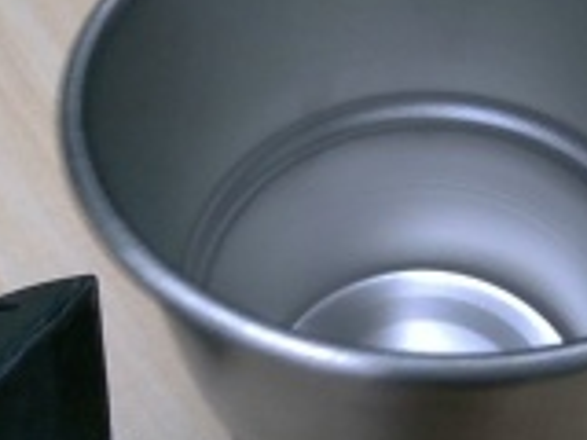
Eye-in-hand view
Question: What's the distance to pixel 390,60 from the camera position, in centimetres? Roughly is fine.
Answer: 13 centimetres

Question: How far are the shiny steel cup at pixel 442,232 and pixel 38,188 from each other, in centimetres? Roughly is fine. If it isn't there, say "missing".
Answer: 10 centimetres

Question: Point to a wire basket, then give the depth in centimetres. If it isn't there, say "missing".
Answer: missing

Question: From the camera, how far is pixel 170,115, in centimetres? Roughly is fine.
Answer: 11 centimetres

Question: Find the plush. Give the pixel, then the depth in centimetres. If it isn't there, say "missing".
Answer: missing

